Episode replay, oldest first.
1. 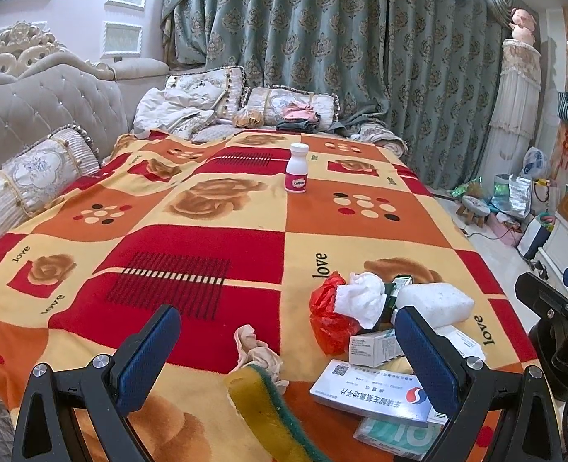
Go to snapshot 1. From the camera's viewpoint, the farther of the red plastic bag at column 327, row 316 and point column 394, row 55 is point column 394, row 55.
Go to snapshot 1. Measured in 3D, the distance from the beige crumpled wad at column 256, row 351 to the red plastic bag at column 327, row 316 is 76 mm.
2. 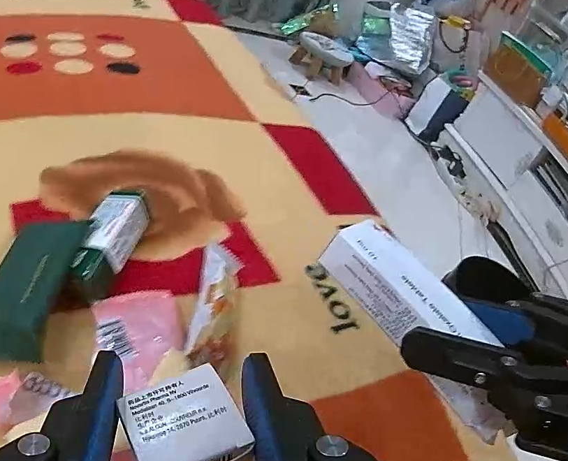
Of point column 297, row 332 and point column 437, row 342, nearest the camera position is point column 437, row 342.
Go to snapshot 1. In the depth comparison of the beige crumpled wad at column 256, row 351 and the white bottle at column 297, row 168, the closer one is the beige crumpled wad.
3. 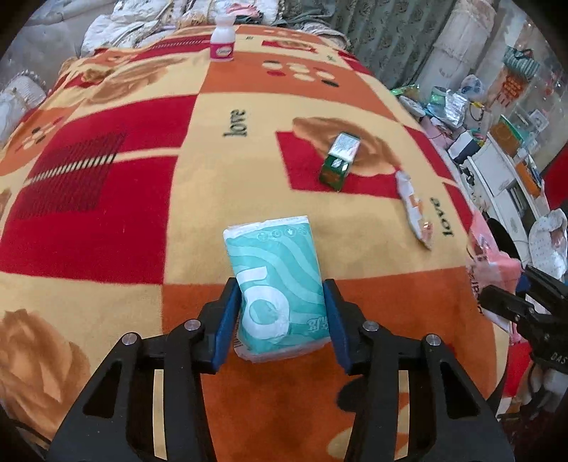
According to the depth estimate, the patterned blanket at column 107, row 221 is 140 mm from the camera.
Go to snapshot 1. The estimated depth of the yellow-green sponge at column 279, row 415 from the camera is 121 mm.
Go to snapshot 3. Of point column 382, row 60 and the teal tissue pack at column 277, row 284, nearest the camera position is the teal tissue pack at column 277, row 284.
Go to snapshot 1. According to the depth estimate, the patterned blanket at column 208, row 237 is 407 mm from the camera.
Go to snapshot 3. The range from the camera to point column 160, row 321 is 118 mm.
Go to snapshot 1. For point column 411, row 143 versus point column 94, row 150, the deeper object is point column 411, row 143.
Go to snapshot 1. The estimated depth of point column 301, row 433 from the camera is 120 mm.
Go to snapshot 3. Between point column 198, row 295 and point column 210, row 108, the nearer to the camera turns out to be point column 198, row 295.
